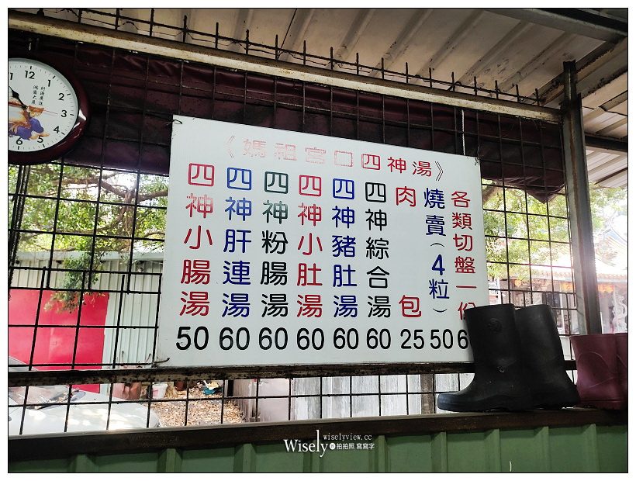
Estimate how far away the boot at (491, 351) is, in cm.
151.0
